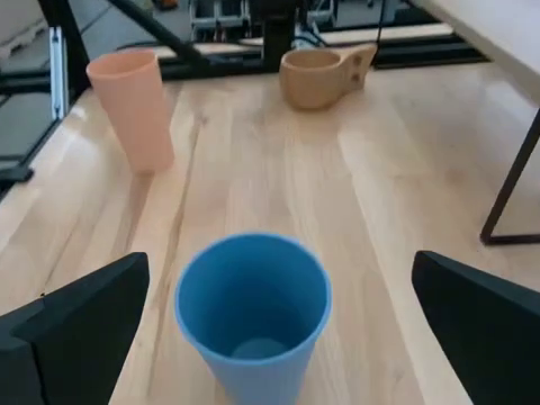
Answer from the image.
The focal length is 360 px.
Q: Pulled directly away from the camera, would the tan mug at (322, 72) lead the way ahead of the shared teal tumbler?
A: yes
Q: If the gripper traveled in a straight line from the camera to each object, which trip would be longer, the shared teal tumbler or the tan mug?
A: the tan mug
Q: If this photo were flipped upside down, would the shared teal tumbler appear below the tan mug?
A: no
